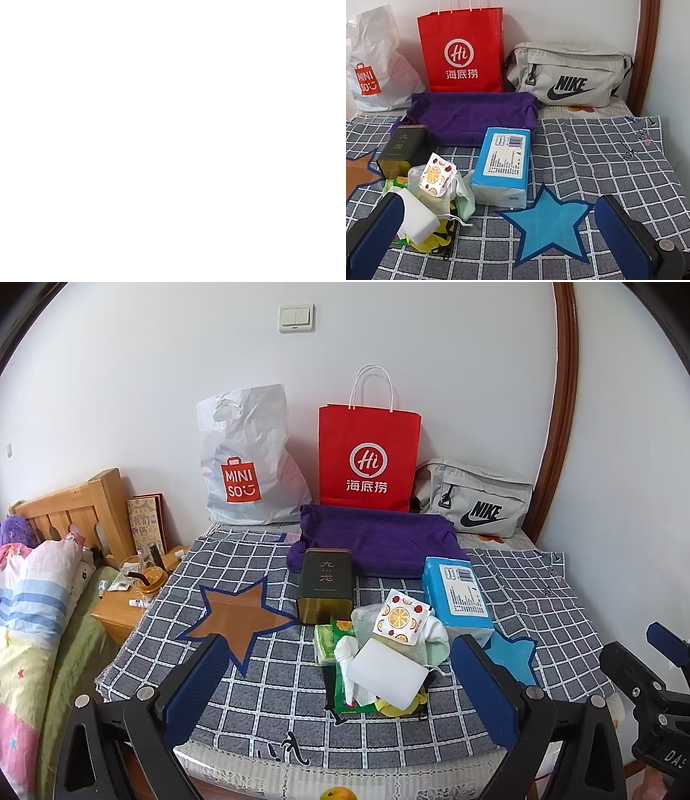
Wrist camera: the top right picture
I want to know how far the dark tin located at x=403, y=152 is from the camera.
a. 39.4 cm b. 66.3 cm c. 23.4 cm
a

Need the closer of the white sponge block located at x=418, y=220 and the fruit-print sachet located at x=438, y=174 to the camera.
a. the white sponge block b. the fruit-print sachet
a

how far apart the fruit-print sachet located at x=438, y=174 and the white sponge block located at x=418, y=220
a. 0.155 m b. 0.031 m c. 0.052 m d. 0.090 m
d

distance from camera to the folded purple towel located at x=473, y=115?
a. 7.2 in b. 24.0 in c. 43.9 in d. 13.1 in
b

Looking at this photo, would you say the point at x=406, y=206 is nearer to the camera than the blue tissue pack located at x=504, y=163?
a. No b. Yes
b

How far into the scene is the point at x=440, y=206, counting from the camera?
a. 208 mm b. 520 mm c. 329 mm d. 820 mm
c

